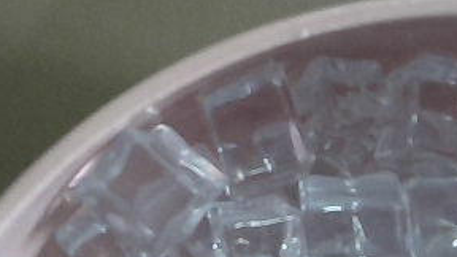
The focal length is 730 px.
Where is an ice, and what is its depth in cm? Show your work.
Location: (354, 216)
Edges: (305, 231), (406, 227)
Apparent size = √((406 - 305)² + (231 - 227)²) = 101 px
True size ≈ 2.3 cm
Depth = focal length · true size / apparent size = 730 · 2.3 / 101 = 16.6 cm
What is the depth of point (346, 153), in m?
0.171
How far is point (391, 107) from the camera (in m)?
0.169
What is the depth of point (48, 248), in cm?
17.2
